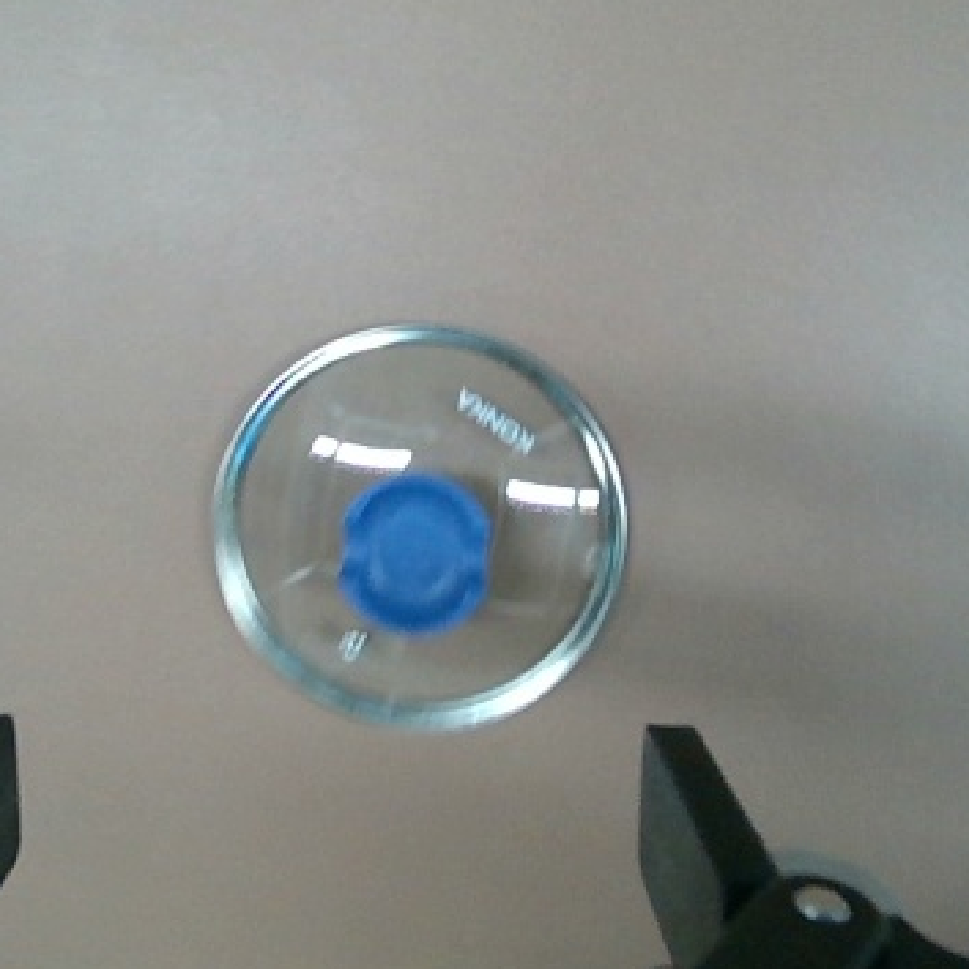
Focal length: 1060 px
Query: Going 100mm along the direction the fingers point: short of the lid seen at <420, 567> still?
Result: Yes.
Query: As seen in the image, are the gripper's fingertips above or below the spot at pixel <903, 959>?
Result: Above.
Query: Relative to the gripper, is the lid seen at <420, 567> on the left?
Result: No.
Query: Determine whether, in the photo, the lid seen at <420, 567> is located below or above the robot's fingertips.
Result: Above.
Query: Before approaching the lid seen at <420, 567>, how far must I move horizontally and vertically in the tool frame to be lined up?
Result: Right 19mm, down 28mm.
